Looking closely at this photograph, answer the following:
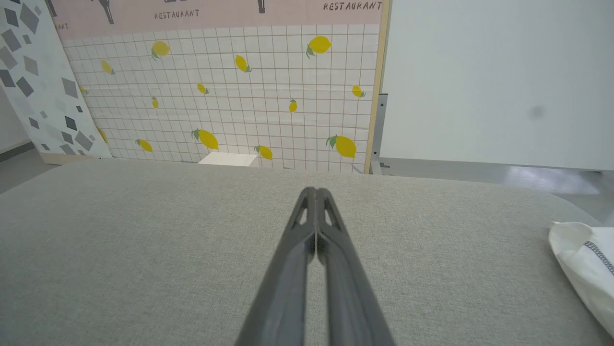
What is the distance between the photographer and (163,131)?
1048 millimetres

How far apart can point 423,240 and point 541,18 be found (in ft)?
3.162

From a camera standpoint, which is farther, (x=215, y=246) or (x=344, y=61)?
(x=344, y=61)

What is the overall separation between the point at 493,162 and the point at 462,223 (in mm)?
926

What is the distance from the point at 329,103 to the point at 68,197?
2.396 feet

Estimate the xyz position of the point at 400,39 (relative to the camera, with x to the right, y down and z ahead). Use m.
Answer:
(0.334, -0.469, 0.832)

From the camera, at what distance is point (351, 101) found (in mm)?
832

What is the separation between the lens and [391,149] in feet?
3.466

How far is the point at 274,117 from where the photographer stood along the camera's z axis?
0.916 m

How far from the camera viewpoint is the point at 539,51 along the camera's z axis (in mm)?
767

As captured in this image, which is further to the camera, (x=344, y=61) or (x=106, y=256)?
(x=344, y=61)

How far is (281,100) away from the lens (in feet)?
2.883

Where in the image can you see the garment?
[583, 262]

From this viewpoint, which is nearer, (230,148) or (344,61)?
(344,61)

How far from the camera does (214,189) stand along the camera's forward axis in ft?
1.267

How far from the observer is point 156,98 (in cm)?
97.0

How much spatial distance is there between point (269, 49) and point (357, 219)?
0.709m

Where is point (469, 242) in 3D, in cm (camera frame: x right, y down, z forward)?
(18.9, 8.2, 27.1)
